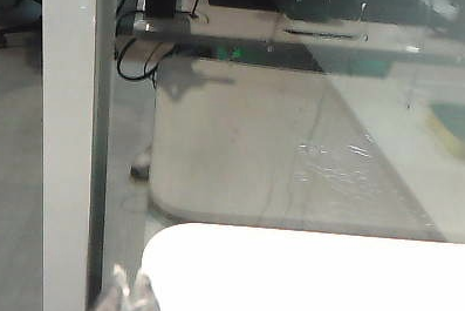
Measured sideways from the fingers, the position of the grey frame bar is 6.9 centimeters left.
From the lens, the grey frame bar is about 37.0 centimeters away.
